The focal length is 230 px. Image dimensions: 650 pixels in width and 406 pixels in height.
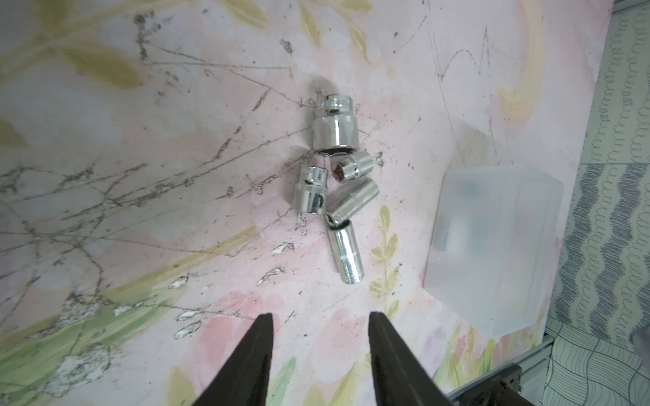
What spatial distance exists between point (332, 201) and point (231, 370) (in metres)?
0.131

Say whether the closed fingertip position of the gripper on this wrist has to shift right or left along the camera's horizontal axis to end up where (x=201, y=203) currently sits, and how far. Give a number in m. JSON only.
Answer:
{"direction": "left", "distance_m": 0.071}

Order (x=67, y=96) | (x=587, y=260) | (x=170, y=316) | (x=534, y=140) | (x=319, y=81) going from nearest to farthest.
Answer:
(x=67, y=96) → (x=170, y=316) → (x=319, y=81) → (x=534, y=140) → (x=587, y=260)

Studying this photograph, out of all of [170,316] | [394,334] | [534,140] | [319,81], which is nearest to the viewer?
[394,334]

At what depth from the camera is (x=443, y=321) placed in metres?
0.290

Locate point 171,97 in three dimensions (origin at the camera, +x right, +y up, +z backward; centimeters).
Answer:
(-8.1, 5.1, -12.3)

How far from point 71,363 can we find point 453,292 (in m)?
0.281

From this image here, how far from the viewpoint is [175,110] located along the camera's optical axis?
0.125 meters

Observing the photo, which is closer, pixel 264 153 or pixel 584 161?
pixel 264 153

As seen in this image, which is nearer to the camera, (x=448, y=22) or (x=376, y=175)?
(x=376, y=175)

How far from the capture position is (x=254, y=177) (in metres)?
0.150

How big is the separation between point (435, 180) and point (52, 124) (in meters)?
0.285

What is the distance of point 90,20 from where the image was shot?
0.104 meters

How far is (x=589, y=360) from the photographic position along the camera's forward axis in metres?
0.504

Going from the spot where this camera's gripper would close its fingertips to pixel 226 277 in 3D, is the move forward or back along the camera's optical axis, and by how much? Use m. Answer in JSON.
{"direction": "forward", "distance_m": 0.054}

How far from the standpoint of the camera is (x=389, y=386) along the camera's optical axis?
0.077 metres

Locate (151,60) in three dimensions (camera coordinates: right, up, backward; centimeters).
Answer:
(-8.7, 6.6, -11.7)

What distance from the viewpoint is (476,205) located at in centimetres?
21.7

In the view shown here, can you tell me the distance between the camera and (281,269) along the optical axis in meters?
0.168

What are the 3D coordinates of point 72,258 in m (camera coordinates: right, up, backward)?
(-0.121, -0.028, -0.111)

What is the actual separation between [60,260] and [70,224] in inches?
0.65

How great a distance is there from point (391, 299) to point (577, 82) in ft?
1.791

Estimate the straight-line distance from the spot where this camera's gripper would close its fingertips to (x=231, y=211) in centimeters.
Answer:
8.7

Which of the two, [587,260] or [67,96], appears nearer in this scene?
[67,96]

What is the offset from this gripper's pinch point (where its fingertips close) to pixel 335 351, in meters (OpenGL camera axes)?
(0.013, -0.078, -0.109)

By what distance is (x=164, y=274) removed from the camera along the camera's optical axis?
0.131 metres

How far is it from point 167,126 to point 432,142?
23.0 centimetres
